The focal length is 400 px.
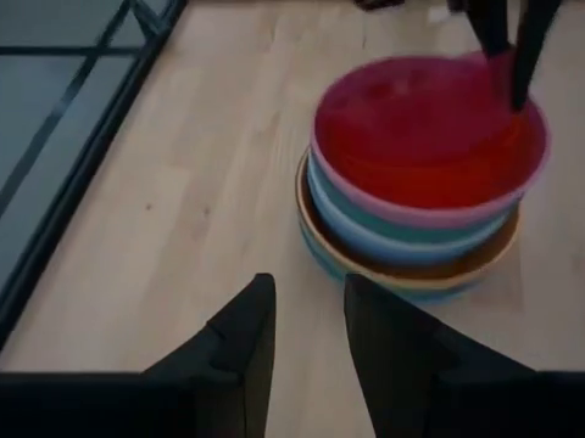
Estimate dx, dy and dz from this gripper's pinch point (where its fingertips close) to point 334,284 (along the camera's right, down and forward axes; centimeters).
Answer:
(3.2, 4.1, 25.8)

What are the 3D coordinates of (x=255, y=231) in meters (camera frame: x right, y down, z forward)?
(-0.039, 0.013, 0.405)

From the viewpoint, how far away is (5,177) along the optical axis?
147.7cm

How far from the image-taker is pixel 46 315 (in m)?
0.382

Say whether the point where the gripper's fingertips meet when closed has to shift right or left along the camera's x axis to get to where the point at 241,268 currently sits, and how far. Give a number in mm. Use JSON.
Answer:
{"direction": "left", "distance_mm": 56}

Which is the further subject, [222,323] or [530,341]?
[530,341]

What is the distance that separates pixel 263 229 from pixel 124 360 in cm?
17.9

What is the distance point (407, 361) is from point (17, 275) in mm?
443

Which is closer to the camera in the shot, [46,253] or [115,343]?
[115,343]

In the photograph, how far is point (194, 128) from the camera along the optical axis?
49.1 cm

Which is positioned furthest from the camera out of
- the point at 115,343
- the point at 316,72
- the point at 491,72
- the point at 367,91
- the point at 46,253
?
the point at 316,72

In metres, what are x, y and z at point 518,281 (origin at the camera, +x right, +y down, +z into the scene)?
(0.198, 0.055, 0.352)

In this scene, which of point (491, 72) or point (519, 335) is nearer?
point (491, 72)

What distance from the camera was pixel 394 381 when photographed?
7.4cm

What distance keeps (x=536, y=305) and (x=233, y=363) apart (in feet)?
1.173

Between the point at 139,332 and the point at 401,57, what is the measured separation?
32.6 centimetres

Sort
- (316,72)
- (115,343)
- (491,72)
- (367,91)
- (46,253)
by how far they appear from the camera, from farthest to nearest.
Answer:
(316,72) > (46,253) > (115,343) > (367,91) > (491,72)

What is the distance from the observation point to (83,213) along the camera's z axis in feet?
1.450

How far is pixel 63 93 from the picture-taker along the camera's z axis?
170.2cm

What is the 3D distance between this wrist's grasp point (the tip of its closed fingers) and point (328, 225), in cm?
17.5

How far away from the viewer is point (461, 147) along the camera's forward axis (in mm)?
291

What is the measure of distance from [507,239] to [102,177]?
428 mm

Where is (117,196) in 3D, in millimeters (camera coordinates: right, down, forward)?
(-203, -26, 449)

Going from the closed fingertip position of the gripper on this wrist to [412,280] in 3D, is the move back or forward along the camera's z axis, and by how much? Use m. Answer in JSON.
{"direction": "forward", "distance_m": 0.157}

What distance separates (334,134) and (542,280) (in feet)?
0.754

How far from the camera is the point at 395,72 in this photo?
0.976ft

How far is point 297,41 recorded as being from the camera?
554mm
